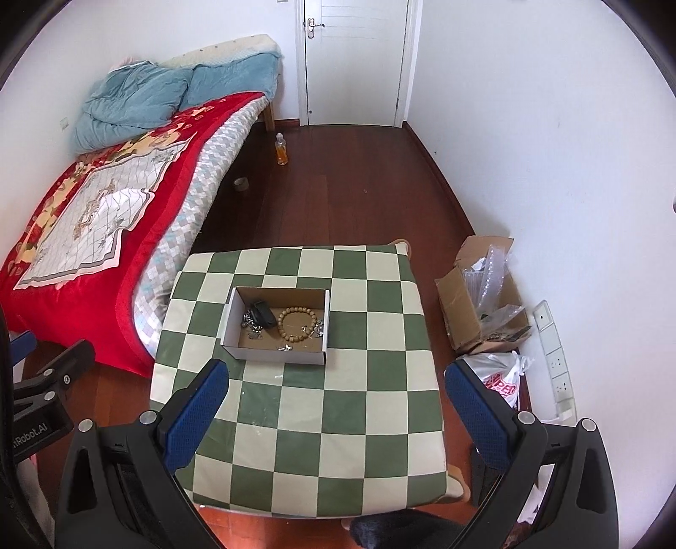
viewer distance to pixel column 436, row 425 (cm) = 38.5
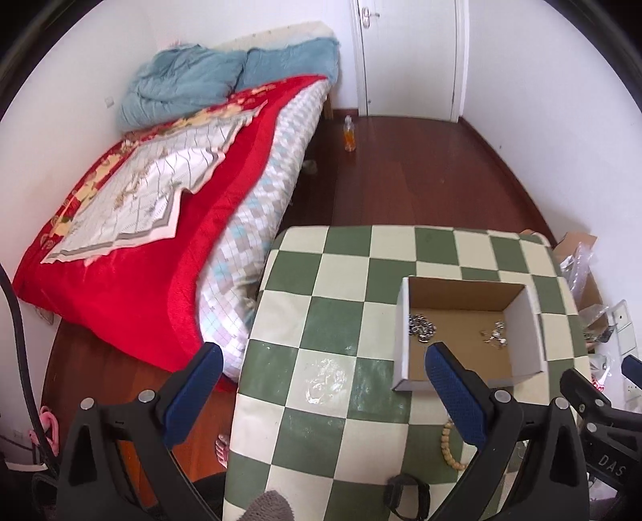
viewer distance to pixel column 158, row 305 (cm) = 31.5
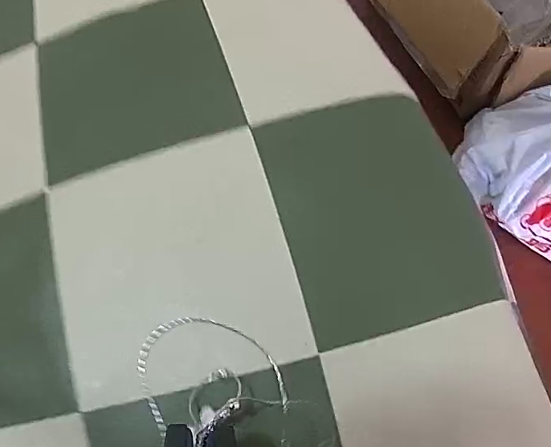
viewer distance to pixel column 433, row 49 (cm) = 57.9
